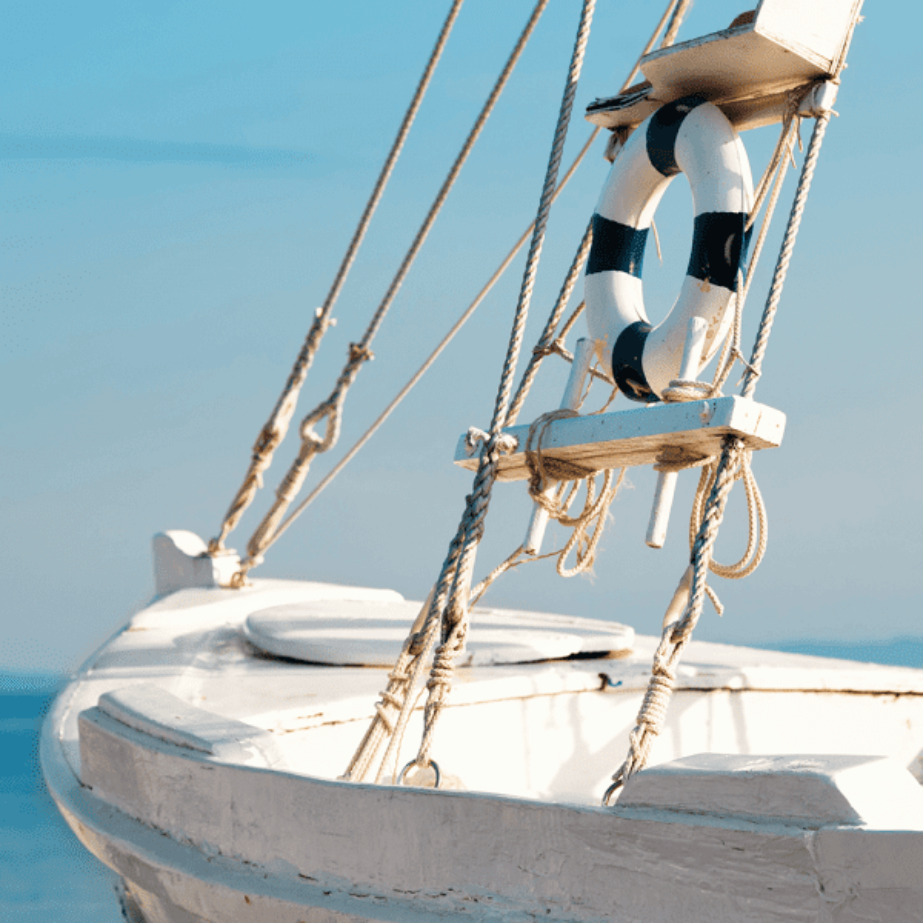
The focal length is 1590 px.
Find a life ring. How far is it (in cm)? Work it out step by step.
Position in the image: (628, 236)
Edges: (631, 396), (699, 97)
Span in pixels = √((699 - 631)² + (396 - 97)²) = 307 px
Physical span ≈ 62.7 cm
Depth = focal length · physical span / span in pixels = 1590 · 62.7 / 307 = 324.7 cm
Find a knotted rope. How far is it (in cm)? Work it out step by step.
Position in the image: (680, 628)
Edges: (606, 803), (739, 440)
Span in pixels = √((739 - 606)² + (803 - 440)²) = 387 px
Physical span ≈ 68.0 cm
Depth = focal length · physical span / span in pixels = 1590 · 68.0 / 387 = 279.4 cm
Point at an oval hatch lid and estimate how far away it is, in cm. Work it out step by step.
Position in the image: (397, 619)
Edges: (243, 628), (631, 640)
Span in pixels = √((631 - 243)² + (640 - 628)²) = 388 px
Physical span ≈ 102.0 cm
Depth = focal length · physical span / span in pixels = 1590 · 102.0 / 388 = 418.0 cm
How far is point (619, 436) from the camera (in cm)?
303.9
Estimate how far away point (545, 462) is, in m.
3.234
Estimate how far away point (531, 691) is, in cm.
383.8
